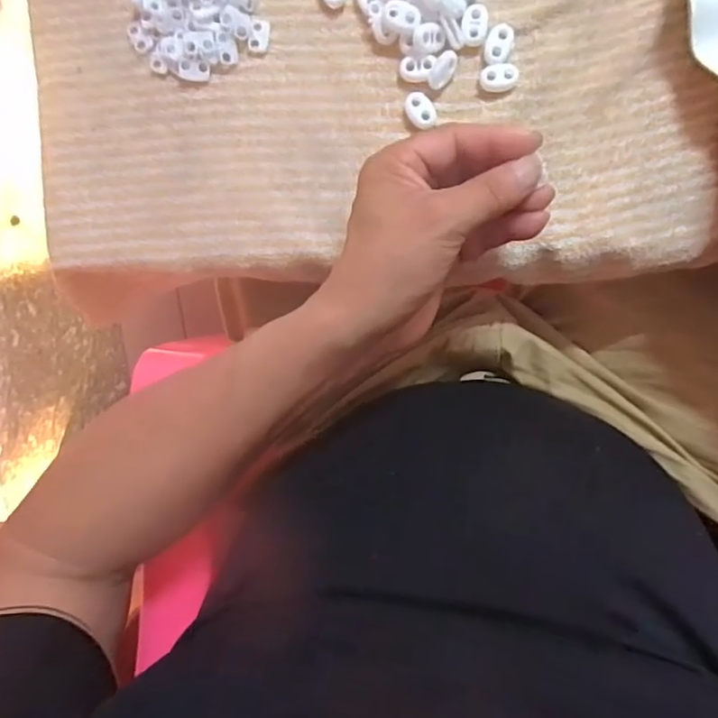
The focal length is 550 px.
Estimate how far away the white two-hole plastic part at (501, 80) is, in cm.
32.8
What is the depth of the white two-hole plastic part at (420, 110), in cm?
33.4
